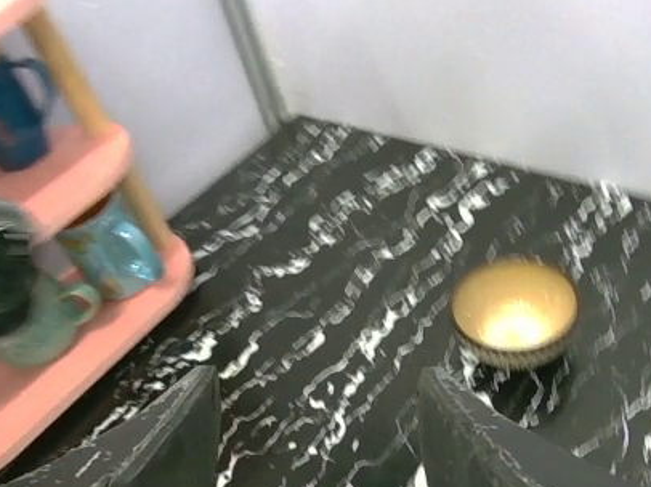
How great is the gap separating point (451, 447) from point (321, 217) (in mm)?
705

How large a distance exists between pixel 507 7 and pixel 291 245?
1.157ft

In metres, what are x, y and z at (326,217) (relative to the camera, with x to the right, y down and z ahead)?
(0.001, -0.032, 0.802)

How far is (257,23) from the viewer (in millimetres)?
937

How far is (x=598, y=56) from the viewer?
0.63 meters

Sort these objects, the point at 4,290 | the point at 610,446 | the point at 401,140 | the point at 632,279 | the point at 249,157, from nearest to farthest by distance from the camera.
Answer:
the point at 4,290 → the point at 610,446 → the point at 632,279 → the point at 401,140 → the point at 249,157

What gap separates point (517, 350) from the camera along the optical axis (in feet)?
1.67

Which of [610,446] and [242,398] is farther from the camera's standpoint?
[242,398]

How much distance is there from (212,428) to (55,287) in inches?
23.03

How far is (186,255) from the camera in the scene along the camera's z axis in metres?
0.77

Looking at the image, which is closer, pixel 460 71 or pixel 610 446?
pixel 610 446

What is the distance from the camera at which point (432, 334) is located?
61.8cm

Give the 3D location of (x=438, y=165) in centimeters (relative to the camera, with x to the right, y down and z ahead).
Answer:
(14.5, -9.9, 82.1)

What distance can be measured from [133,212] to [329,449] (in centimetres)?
37.1

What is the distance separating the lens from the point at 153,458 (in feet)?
0.29

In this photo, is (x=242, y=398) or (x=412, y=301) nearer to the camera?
(x=242, y=398)

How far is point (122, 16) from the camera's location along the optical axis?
2.669ft

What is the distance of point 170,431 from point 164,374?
0.60 m

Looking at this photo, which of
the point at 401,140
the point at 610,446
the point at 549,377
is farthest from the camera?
the point at 401,140

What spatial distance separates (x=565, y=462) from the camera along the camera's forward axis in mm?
86

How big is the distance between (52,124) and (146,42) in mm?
195

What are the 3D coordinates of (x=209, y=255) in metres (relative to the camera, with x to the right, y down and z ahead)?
(-0.148, 0.016, 0.804)

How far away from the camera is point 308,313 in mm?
683
